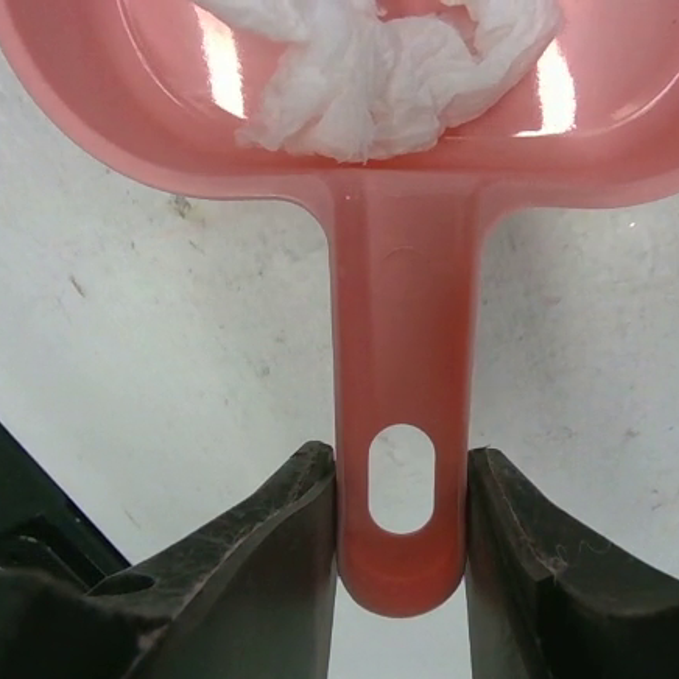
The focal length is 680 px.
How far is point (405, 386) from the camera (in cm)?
12.4
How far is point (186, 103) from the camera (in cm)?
14.1
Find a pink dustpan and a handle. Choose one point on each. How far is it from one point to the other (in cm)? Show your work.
Pink dustpan: pixel (668, 78), depth: about 13.5 cm
Handle: pixel (402, 226), depth: about 11.6 cm
Gap in the image plane: about 6.3 cm
Depth gap = 13.5 - 11.6 = 1.9 cm
Distance = sqrt(gap in the image plane^2 + depth gap^2) = sqrt(6.3^2 + 1.9^2) = 6.6 cm
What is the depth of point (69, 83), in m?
0.116
